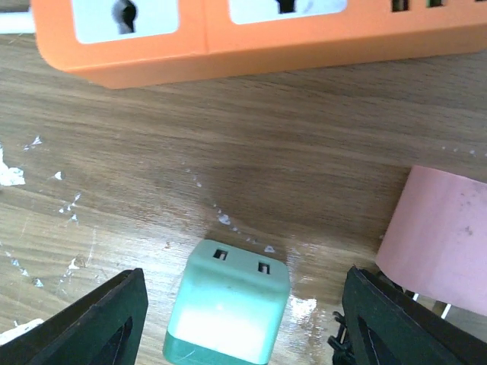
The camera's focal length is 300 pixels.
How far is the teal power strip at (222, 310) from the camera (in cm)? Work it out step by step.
Actual span ≈ 3.8 cm
Edge pixels: (176, 297), (278, 327)
Span in the image = √((278 - 176)² + (327 - 297)²) = 106 px
Distance = focal length × actual span / span in the image = 300 × 3.8 / 106 = 10.8 cm
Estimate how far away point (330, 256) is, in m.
0.129
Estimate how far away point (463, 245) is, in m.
0.095
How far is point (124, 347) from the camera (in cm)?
8.0
